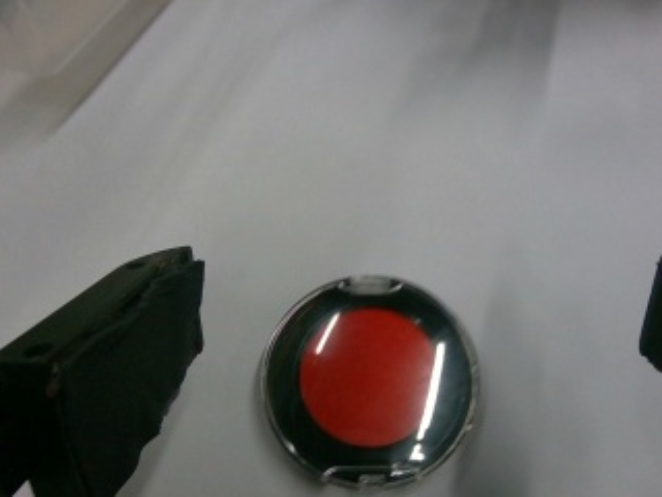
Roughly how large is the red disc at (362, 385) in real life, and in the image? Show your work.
Actual size: about 3.9 cm
Opposite edges: (351, 444), (378, 308)
Size in pixels = sqrt((378 - 351)^2 + (444 - 308)^2) = 139 px
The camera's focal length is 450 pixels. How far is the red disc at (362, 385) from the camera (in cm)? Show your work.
Distance = focal length * actual size / size in pixels = 450 * 3.9 / 139 = 12.6 cm
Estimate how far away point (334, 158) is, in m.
0.18
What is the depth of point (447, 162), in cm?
18.5
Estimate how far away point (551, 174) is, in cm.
18.4
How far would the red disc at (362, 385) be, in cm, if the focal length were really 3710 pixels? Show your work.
Distance = focal length * actual size / size in pixels = 3710 * 3.9 / 139 = 104.1 cm
